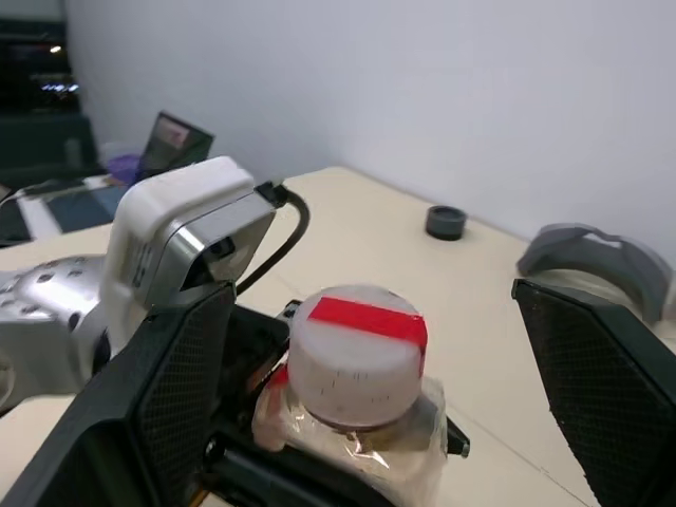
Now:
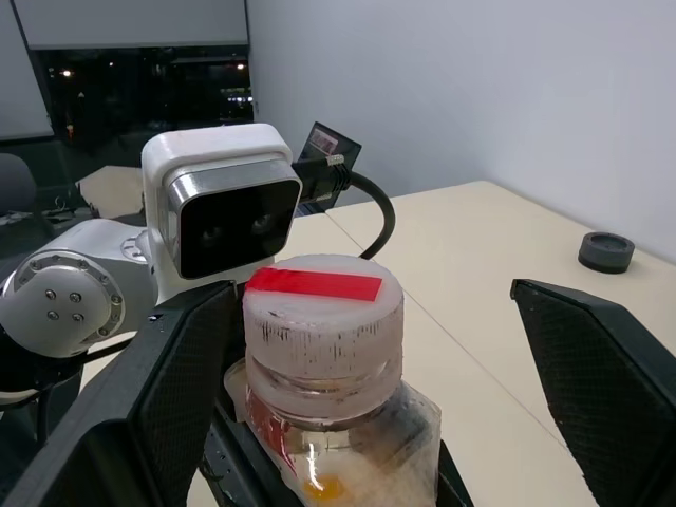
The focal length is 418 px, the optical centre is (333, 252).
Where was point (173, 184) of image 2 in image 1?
moved
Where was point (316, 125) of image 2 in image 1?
[161, 115]
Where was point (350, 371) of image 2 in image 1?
moved
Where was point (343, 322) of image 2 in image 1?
moved
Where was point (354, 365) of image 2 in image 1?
moved
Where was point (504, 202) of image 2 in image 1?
[357, 185]
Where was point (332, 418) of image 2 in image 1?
moved
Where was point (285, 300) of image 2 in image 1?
moved
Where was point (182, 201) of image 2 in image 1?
moved
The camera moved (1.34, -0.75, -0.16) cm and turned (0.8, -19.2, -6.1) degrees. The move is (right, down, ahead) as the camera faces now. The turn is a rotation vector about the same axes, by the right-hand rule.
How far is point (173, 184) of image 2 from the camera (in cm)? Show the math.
In image 1: it moved, so can't triangulate
Depth by eye: about 11.1 cm
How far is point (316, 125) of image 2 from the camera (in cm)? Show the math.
In image 1: (161, 115)
Lens distortion: small
With the camera's turn undone = (161, 115) rotated by (-0.8, 19.2, 6.1) degrees = (324, 122)
Disparity in x = 324 - 316 = 8 px, too small to triangulate
Depth by eye: about 94.8 cm
